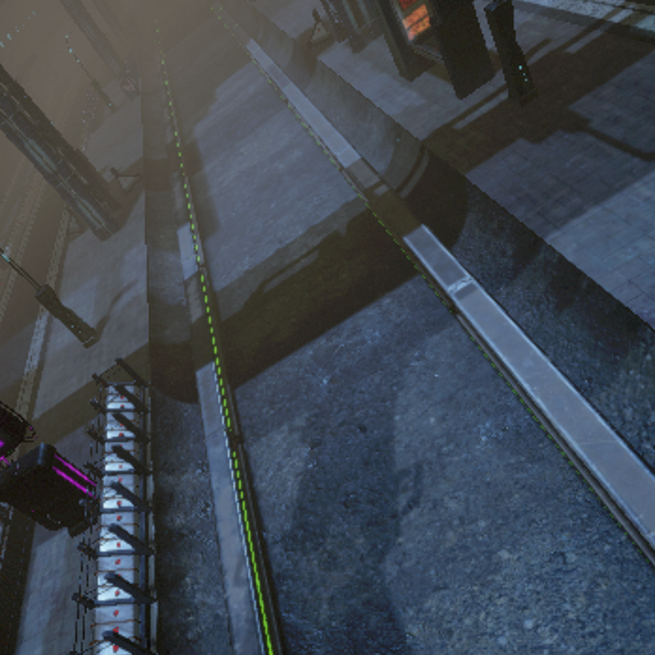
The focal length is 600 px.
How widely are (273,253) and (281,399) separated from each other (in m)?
7.29

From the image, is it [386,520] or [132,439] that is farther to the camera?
[132,439]

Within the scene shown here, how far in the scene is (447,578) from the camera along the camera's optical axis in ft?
32.1

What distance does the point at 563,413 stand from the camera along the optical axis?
1026cm

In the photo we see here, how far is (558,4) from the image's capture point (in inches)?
803

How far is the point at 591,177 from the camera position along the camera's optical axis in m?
13.7

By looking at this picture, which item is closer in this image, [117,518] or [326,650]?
[326,650]

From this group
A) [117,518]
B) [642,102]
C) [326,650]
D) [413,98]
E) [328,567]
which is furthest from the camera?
[413,98]

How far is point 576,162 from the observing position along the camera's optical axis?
47.1 ft

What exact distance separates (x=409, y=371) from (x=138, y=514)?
6912 millimetres

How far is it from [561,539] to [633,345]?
3.53 meters

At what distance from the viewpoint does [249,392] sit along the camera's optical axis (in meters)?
16.2

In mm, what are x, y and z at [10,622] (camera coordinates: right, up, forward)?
(-7210, -6678, 12207)

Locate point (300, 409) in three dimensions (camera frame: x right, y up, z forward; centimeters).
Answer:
(-70, -208, 1469)

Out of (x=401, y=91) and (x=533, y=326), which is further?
(x=401, y=91)

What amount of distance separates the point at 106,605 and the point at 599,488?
29.4 ft

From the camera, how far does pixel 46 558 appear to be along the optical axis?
13.6 meters

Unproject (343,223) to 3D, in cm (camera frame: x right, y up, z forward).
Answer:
(41, 315, 2012)

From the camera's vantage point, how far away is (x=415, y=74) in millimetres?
22074

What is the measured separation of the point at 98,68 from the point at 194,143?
45.1 m

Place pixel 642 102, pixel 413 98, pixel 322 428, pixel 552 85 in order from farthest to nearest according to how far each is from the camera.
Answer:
1. pixel 413 98
2. pixel 552 85
3. pixel 642 102
4. pixel 322 428

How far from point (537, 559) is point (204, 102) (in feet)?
122

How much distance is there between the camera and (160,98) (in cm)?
4420
